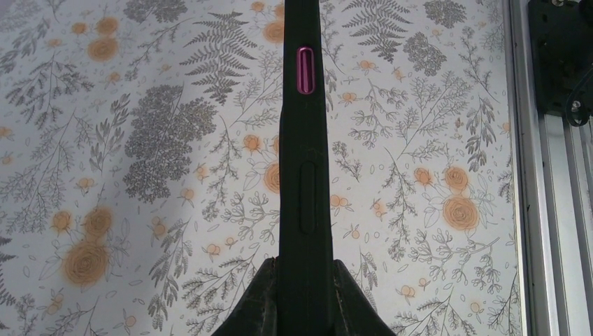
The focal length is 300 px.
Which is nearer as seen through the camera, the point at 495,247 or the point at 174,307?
the point at 174,307

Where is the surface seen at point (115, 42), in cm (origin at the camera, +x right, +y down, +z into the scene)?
(-25.0, -17.1, 41.1)

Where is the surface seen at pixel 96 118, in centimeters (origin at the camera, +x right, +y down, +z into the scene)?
(-24.6, -5.9, 36.8)

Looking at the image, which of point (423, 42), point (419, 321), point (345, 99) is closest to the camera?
point (419, 321)

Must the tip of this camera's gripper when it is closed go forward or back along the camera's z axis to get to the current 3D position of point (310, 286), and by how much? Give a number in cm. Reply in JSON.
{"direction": "back", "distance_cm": 2.8}

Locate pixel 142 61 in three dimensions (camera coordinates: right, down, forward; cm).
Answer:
(-20.7, -14.1, 40.0)

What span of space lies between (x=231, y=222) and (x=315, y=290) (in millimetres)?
272

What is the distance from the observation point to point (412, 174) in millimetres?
350

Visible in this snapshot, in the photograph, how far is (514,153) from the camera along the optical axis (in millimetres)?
363

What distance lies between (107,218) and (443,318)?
363mm

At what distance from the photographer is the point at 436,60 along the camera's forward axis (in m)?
0.41

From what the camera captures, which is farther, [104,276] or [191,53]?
[191,53]

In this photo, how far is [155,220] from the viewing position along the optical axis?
325 millimetres

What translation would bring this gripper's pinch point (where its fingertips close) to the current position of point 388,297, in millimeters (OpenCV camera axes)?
(89, 96, 207)

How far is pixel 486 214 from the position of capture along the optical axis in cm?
33.5

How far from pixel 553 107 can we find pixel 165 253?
489mm

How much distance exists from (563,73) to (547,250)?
0.23 metres

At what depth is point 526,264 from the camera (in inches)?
12.46

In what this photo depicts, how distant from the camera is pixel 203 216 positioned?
1.073 feet

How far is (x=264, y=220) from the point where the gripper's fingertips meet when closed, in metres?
0.24

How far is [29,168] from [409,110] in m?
0.46

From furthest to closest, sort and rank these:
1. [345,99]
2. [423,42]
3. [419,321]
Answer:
1. [423,42]
2. [345,99]
3. [419,321]

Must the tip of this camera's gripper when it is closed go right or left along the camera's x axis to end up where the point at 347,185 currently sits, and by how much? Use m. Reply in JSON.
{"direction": "right", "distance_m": 0.054}

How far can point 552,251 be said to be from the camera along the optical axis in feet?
1.05

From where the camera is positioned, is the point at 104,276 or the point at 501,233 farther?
the point at 501,233

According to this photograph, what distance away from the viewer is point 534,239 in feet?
1.07

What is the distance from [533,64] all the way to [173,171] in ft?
1.60
